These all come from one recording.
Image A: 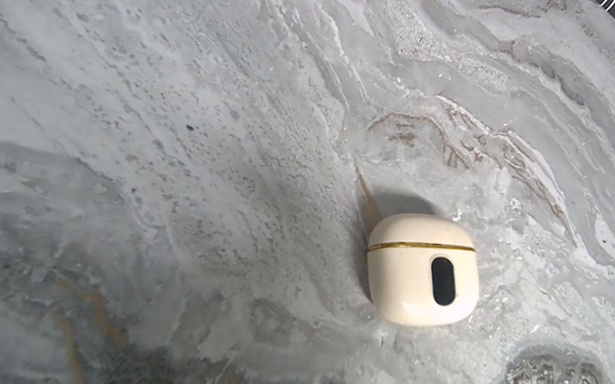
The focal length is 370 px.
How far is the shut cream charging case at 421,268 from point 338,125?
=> 7.6 cm
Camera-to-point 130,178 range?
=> 14.1 cm
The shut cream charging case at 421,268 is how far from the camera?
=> 14.6 cm
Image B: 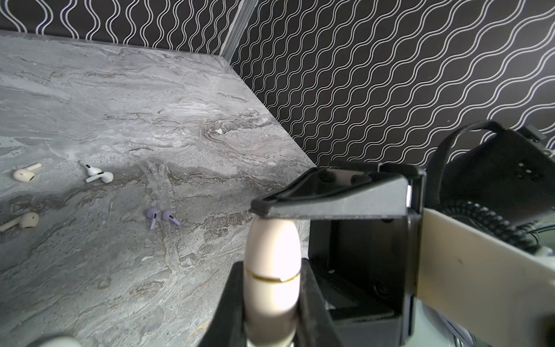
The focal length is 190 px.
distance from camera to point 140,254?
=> 28.9 cm
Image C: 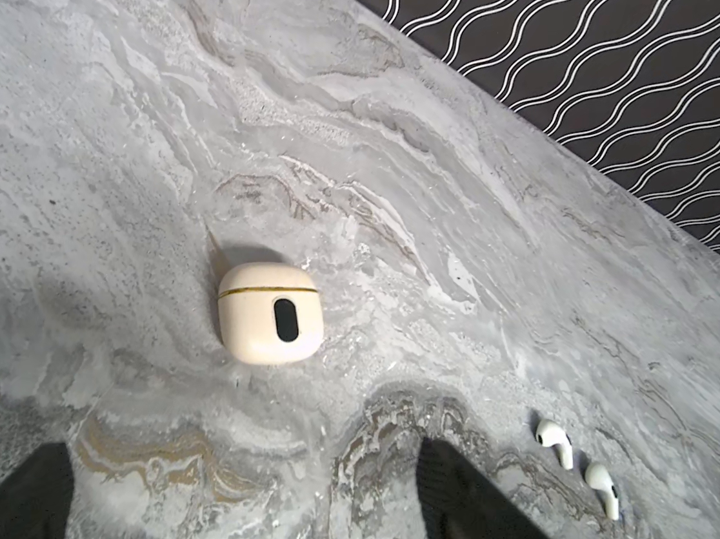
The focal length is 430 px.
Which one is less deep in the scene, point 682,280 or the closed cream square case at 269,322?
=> the closed cream square case at 269,322
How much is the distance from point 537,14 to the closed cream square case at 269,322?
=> 42.4 cm
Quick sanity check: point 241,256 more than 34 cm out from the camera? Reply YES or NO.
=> NO
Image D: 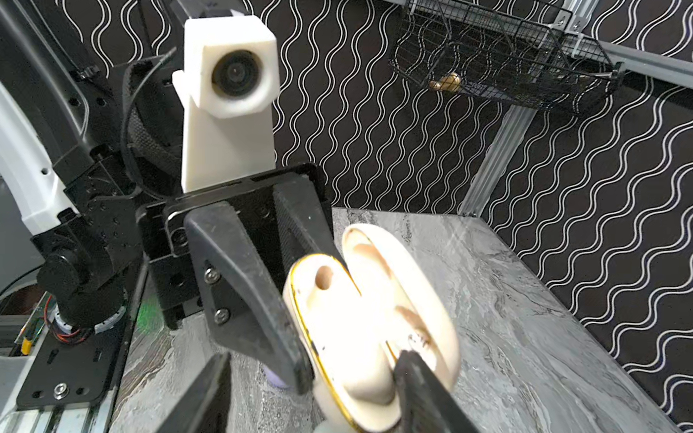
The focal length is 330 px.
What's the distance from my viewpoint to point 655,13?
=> 57.5 cm
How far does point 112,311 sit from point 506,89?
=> 69.6 cm
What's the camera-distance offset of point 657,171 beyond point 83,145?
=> 36.6 cm
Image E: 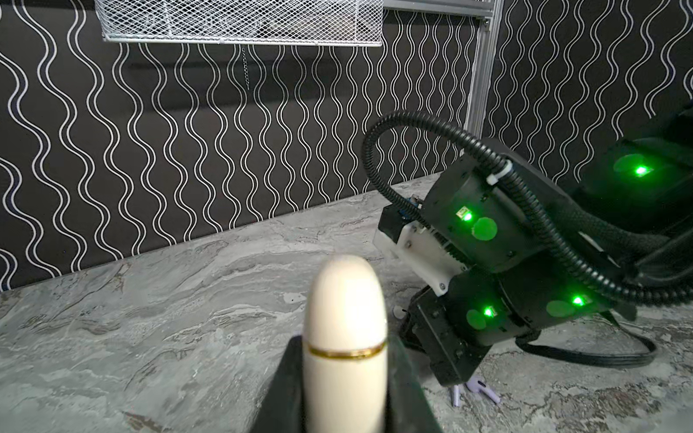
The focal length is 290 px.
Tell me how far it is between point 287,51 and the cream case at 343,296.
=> 57.9 cm
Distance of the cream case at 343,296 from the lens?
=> 7.3 cm
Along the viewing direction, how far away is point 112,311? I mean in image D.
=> 35.2 cm
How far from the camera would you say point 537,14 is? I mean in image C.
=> 46.0 cm
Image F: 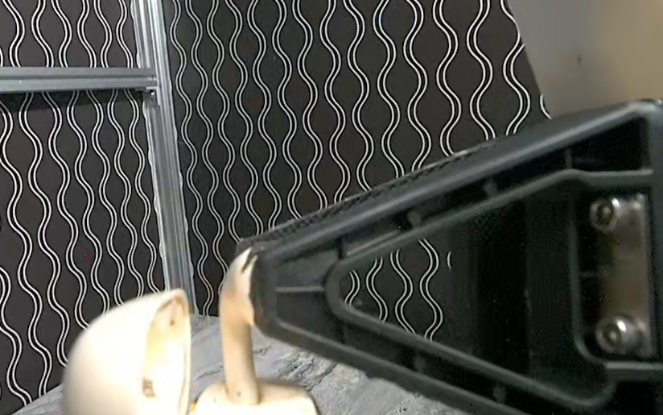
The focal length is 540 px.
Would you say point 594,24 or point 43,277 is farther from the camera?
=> point 43,277
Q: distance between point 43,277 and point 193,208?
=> 30.3 cm
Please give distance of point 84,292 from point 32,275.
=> 10.0 cm
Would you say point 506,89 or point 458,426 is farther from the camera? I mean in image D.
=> point 506,89
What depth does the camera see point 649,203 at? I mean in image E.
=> 15.8 cm
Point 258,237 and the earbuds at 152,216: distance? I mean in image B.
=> 31.6 cm
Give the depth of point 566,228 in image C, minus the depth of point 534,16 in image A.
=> 19.6 cm
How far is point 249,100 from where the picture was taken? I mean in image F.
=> 88.3 cm
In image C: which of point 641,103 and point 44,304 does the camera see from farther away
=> point 641,103
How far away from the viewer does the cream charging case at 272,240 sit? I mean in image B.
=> 7.0 cm
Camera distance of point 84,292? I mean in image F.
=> 80.3 cm
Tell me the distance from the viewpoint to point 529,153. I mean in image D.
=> 78.5 cm
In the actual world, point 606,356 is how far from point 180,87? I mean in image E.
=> 68.2 cm
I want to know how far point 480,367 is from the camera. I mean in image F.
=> 10.6 cm
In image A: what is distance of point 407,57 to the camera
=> 21.3 cm
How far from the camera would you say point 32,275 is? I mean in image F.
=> 71.6 cm
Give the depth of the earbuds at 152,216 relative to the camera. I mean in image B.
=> 31.7 cm
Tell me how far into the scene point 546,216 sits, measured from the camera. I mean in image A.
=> 21.9 cm
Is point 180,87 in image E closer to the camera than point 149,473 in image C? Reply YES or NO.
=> NO
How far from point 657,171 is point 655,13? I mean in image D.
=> 24.8 cm
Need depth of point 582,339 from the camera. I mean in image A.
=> 20.0 cm
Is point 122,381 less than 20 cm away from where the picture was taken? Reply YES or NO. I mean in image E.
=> NO
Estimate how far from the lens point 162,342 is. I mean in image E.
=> 35.8 cm
